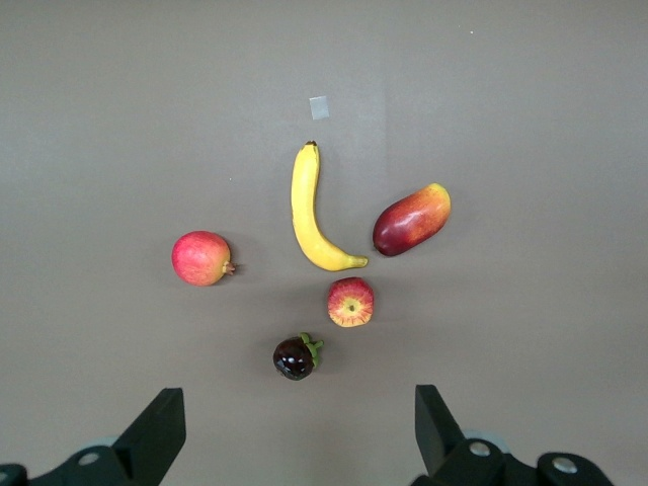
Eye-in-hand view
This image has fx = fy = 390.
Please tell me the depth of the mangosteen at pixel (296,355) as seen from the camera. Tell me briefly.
Depth: 0.547 m.
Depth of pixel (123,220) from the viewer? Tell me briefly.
Approximately 0.584 m.
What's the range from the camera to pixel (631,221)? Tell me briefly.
Estimated at 0.552 m.
